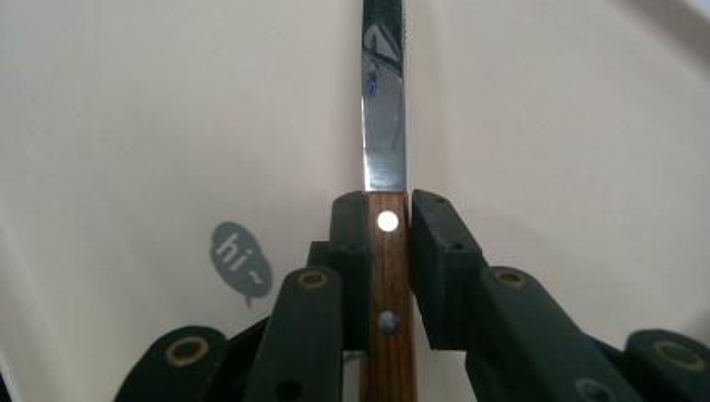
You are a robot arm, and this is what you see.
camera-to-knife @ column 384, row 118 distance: 0.099 m
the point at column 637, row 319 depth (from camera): 0.116 m
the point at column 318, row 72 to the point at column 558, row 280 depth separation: 0.026 m
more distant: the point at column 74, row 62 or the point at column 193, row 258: The point at column 74, row 62
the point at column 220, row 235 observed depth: 0.137 m
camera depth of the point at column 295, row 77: 0.148 m
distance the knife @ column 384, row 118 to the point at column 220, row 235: 0.079 m
